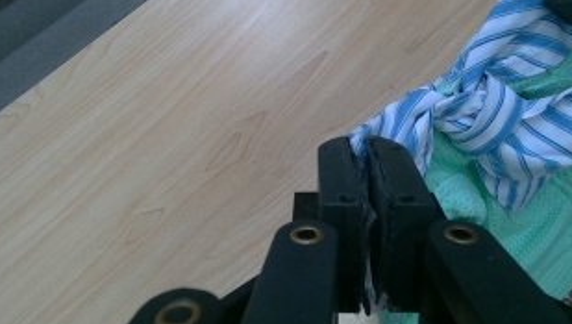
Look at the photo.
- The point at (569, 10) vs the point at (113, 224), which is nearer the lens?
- The point at (569, 10) is the nearer one.
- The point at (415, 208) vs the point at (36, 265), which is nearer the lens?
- The point at (415, 208) is the nearer one.
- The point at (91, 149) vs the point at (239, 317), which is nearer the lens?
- The point at (239, 317) is the nearer one.
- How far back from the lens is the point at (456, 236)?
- I'd say 2.7 in.
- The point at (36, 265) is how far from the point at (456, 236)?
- That's roughly 11.5 in.
